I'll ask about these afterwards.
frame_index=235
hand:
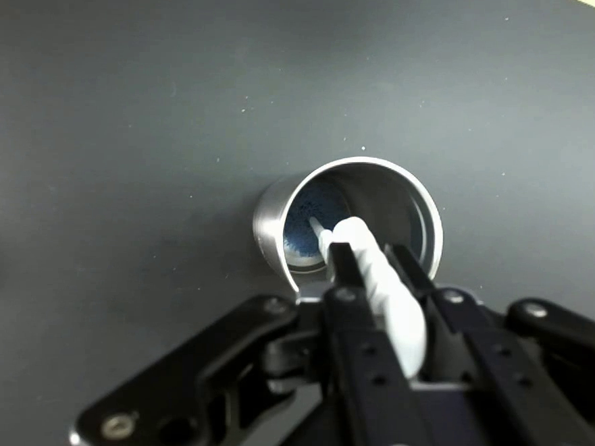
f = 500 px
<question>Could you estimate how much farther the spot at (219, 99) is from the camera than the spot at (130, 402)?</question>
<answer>377 mm.</answer>
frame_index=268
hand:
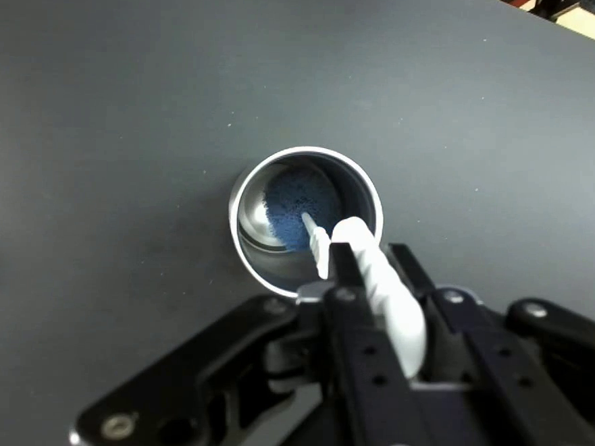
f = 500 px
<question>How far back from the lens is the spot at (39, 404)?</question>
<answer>492 mm.</answer>
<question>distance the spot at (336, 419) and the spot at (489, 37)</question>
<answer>518 mm.</answer>
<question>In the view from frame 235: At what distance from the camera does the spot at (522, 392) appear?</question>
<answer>87 mm.</answer>
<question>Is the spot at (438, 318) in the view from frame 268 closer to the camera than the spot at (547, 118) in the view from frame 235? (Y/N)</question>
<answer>Y.</answer>
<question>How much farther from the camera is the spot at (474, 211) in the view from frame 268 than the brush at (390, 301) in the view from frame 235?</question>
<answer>390 mm.</answer>
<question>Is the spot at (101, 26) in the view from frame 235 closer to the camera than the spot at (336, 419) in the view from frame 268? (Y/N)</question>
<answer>N.</answer>
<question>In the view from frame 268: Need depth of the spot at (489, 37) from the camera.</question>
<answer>514 mm.</answer>
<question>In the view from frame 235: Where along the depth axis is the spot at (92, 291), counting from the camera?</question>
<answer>459 mm.</answer>
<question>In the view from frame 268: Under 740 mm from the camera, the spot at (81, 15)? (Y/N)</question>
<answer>Y.</answer>
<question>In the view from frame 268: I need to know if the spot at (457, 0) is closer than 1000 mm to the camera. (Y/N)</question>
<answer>Y.</answer>
